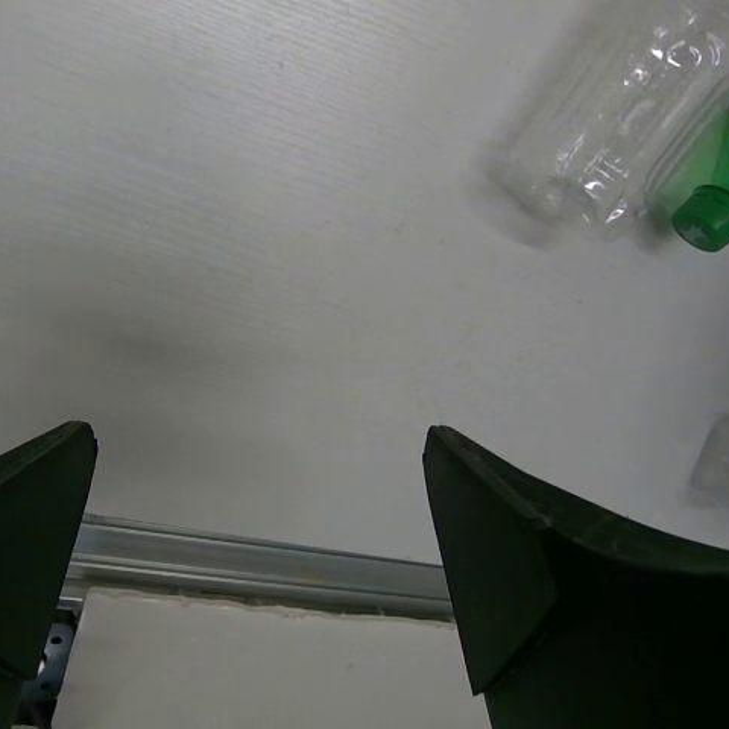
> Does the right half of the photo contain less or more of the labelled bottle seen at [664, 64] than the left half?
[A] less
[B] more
[B] more
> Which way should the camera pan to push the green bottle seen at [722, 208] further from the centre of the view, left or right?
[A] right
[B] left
[B] left
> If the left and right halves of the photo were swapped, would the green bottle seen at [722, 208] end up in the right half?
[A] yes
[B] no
[B] no
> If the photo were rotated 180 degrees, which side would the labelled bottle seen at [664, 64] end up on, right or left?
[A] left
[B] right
[A] left
